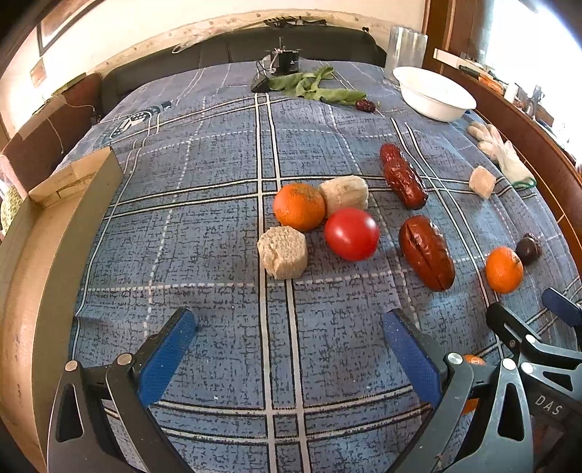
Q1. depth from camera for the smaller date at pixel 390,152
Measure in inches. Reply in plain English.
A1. From the lens, the smaller date at pixel 390,152 is about 6.8 inches away.

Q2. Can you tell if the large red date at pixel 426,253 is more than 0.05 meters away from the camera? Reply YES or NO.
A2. YES

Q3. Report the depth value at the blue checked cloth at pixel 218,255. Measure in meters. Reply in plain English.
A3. The distance from the camera to the blue checked cloth at pixel 218,255 is 0.133 meters.

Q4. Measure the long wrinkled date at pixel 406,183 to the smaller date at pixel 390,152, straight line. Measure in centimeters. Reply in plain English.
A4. The distance separating the long wrinkled date at pixel 406,183 and the smaller date at pixel 390,152 is roughly 4.9 centimeters.

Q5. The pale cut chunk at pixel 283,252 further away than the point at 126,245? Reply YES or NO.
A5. NO

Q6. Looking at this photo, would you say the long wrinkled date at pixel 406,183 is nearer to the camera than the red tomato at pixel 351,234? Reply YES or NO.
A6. NO

